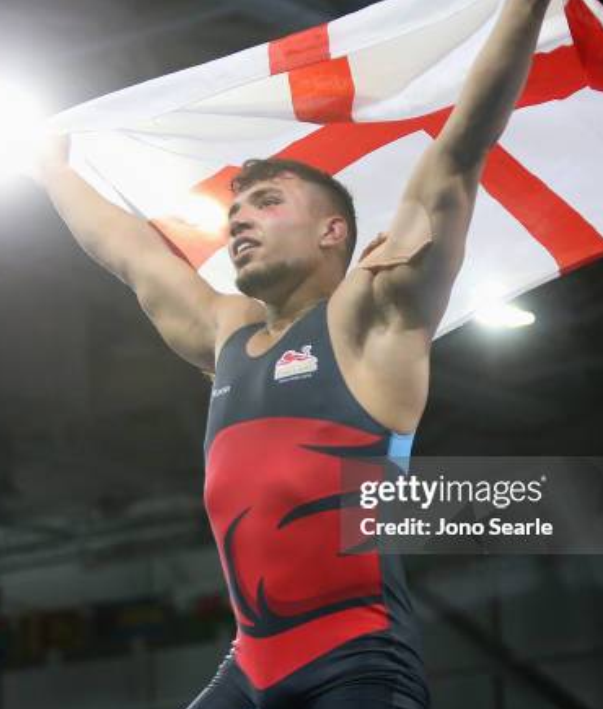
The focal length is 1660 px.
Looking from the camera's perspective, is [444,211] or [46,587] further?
[46,587]

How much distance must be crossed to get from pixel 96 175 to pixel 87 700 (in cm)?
1196

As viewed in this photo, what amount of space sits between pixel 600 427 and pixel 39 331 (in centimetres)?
513

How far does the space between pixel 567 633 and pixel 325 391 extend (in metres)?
11.3

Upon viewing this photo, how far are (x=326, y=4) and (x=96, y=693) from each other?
384 inches

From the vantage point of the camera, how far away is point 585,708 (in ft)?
45.1

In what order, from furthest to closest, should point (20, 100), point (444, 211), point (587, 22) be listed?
point (20, 100) > point (587, 22) > point (444, 211)

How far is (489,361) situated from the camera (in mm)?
13441

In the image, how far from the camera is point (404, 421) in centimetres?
312

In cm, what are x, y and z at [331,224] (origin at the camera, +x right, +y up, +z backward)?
(6, 27, -339)

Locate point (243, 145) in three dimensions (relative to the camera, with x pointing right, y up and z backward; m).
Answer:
(-0.14, 0.50, -3.97)

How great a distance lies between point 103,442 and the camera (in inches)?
554

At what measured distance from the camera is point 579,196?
378 cm

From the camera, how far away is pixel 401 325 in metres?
3.12

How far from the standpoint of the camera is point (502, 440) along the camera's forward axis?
14694 mm

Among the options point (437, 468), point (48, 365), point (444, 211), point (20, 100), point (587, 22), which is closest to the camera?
point (444, 211)

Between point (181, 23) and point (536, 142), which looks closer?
point (536, 142)

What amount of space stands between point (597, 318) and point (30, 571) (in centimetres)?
749

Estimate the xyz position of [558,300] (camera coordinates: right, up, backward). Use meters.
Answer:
(1.74, 0.36, -11.21)

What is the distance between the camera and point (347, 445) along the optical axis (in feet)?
10.1

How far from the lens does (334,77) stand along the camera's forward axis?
150 inches

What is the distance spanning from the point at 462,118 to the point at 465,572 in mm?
11903

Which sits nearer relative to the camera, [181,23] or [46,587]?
[181,23]
